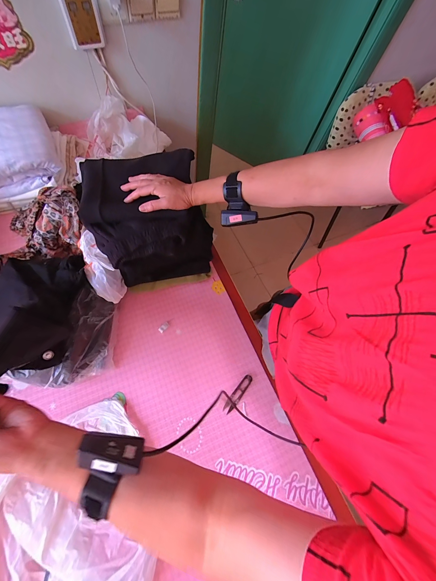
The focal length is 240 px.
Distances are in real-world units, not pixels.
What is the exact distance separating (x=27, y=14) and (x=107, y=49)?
7.93 inches

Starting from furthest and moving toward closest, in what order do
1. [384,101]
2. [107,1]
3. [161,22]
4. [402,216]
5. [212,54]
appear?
[384,101]
[212,54]
[161,22]
[107,1]
[402,216]

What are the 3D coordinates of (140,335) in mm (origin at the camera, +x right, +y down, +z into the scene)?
(-207, 110, 619)

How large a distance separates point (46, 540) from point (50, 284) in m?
0.464

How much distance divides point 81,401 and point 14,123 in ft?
2.666

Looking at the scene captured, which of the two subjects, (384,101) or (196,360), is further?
(384,101)

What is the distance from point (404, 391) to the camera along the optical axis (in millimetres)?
198

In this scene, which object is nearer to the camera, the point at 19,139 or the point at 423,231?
the point at 423,231

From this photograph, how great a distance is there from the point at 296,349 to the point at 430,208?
21.6 centimetres

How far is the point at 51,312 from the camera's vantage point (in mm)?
456

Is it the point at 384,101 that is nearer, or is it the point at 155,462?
the point at 155,462

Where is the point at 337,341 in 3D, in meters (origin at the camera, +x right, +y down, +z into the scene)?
(0.119, 0.048, 0.266)

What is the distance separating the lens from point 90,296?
1.861 ft

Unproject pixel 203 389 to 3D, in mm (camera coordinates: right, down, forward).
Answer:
(-41, 224, 597)

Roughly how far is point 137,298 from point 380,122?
1.458 m

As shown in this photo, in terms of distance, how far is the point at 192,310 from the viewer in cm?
65.2

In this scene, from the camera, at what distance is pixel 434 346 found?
0.183 meters

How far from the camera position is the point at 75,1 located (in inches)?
18.84

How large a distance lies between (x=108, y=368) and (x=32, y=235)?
1.420 feet

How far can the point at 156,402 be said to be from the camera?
22.69 inches

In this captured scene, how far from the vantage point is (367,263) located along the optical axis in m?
0.254

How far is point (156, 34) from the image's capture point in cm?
60.9

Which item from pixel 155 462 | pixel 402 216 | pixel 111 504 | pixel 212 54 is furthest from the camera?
pixel 212 54
